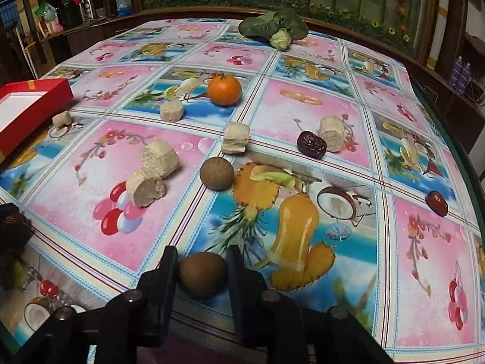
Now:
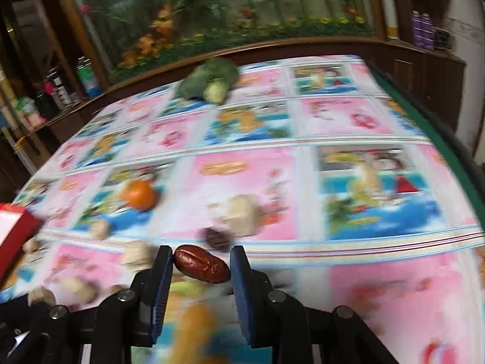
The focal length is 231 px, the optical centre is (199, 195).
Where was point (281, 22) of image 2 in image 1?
[333, 9]
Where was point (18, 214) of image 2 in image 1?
[42, 91]
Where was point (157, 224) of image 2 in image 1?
[243, 120]
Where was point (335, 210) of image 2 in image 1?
[390, 159]
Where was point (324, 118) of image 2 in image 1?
[376, 96]
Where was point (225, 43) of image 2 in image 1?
[272, 6]
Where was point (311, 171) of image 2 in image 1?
[373, 128]
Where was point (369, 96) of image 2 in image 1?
[409, 99]
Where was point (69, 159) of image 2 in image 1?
[107, 55]
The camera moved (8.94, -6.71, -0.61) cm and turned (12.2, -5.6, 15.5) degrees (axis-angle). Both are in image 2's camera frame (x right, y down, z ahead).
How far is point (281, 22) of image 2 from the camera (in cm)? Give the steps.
In image 1: (333, 9)
Lens distortion: too large to triangulate
Depth by eye ≈ 92.7 cm
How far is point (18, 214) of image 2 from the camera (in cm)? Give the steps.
In image 1: (42, 91)
Lens distortion: too large to triangulate
Depth by eye ≈ 32.8 cm
